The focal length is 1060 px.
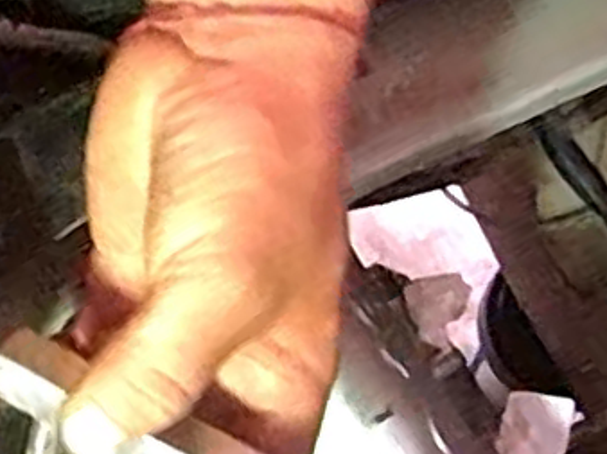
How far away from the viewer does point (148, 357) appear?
0.243m

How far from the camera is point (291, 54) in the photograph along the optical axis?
269 millimetres

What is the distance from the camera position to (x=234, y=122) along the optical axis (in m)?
0.256

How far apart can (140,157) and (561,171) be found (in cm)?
43.7

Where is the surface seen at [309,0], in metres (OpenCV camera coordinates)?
(0.001, -0.055, 0.270)

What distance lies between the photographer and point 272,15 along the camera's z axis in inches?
10.61

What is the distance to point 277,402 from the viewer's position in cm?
28.6

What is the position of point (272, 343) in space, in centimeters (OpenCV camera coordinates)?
(-0.8, 3.0, 27.5)

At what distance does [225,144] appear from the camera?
0.832ft

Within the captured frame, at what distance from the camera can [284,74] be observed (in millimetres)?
267

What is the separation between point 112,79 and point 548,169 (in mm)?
441

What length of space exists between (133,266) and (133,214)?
0.016 m

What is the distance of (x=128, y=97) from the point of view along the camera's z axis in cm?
28.3

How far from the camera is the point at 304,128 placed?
264 millimetres

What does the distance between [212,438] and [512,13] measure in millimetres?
206

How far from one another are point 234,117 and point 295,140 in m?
0.016

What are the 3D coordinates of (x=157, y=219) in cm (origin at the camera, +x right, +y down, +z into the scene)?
(-3.5, -0.2, 25.3)
